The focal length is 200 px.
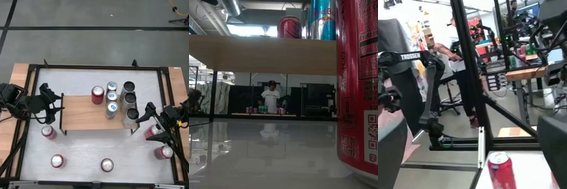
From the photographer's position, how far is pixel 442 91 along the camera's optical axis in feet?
13.630

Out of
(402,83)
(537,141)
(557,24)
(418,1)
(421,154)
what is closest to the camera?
(557,24)

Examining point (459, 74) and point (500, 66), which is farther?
point (459, 74)

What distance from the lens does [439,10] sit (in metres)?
4.080

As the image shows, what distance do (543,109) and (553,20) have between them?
90.35 inches

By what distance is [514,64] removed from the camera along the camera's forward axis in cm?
220.1

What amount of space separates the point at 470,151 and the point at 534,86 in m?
2.817

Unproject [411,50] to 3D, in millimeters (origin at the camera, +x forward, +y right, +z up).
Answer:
(2962, -927, 673)

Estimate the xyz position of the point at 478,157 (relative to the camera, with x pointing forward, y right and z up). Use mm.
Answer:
(734, 21, -230)

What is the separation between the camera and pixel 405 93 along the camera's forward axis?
289.9cm

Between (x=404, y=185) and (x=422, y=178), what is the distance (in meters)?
0.201

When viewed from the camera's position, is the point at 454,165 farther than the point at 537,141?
Yes

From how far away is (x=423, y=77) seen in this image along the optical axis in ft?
10.674

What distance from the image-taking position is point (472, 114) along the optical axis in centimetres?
297.2

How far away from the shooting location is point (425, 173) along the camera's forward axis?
7.111 feet

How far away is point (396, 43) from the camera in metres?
2.820

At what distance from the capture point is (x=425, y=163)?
2.351 meters

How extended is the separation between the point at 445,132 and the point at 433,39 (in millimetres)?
1684

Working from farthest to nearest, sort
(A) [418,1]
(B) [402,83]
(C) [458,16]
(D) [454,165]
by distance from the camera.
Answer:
(A) [418,1], (B) [402,83], (D) [454,165], (C) [458,16]

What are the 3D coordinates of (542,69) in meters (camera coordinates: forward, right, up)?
(1.910, 0.641, 0.228)

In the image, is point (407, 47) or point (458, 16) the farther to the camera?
point (407, 47)

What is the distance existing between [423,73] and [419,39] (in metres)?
0.594

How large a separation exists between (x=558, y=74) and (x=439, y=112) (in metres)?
3.407
